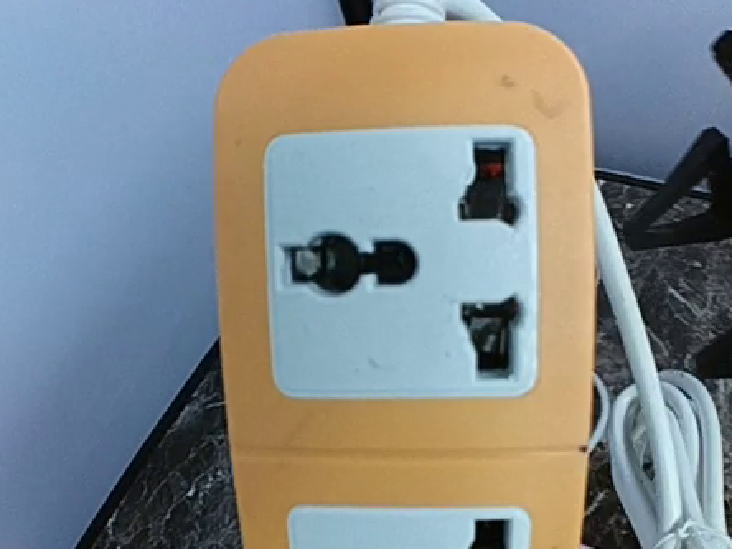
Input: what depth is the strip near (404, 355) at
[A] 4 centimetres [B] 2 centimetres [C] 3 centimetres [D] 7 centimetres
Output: D
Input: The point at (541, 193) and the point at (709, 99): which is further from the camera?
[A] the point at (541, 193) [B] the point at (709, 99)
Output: B
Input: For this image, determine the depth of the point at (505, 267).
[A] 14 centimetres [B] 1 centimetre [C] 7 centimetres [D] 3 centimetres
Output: C
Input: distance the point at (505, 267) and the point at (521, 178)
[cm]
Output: 1 centimetre
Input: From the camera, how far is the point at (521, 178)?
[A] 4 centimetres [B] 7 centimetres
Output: B
